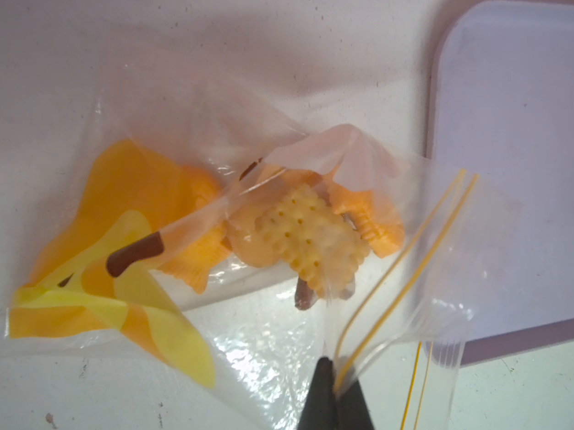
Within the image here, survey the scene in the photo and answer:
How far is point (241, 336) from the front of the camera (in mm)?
195

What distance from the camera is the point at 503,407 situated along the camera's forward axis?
24.9cm

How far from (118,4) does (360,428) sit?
17.6 centimetres

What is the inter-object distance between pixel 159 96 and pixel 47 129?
50mm

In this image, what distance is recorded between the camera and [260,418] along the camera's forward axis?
0.712 ft

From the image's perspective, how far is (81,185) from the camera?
16.3 centimetres

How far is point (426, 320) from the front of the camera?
21.2 cm

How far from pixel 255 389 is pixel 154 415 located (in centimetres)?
6.1

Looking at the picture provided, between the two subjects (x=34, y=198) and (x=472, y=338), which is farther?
(x=472, y=338)

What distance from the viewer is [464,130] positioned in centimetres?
17.5

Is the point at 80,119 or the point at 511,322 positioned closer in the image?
the point at 80,119

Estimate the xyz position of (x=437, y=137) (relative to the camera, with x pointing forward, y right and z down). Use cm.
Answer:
(17.4, 9.2, -4.4)

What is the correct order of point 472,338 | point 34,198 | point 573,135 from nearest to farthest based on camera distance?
1. point 34,198
2. point 573,135
3. point 472,338

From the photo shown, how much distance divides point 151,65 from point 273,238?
0.096 m

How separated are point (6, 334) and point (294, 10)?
0.210 metres

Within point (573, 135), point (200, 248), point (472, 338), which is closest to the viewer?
point (200, 248)

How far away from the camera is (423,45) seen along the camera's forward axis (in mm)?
160

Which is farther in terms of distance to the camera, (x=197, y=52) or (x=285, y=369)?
(x=285, y=369)

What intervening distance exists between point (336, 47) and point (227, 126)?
0.068 m

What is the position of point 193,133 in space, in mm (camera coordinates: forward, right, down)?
(161, -45, -39)

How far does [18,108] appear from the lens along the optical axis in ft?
0.500

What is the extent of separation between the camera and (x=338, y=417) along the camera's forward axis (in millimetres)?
72

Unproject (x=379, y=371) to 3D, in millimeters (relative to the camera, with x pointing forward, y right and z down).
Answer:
(221, 69, 107)
